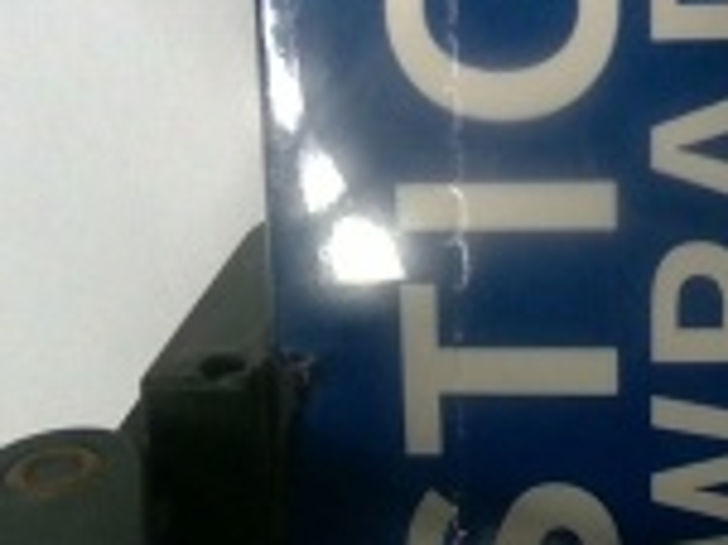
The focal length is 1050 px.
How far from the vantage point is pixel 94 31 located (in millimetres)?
135

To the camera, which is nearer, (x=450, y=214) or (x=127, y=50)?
(x=450, y=214)

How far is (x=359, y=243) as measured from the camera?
0.220 ft

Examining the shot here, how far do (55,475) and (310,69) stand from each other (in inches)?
1.14

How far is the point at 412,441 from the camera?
6.9 cm

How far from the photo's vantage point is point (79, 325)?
14.2 centimetres

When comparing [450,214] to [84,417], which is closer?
[450,214]

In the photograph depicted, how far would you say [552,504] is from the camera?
0.221 feet

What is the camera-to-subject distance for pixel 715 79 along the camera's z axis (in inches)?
2.31

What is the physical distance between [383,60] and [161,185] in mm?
76

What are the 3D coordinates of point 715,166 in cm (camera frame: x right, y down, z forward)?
(2.1, -0.6, 5.9)

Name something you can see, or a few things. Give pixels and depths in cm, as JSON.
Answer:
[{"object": "box", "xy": [633, 258], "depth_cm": 6.1}]

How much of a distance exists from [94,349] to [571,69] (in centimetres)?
9.6

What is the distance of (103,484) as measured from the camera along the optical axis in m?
0.065

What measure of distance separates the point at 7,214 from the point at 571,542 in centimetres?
9.6

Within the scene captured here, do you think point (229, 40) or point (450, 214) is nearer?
point (450, 214)

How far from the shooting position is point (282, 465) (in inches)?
2.80

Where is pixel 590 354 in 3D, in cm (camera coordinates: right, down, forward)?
(1.4, 0.5, 6.4)
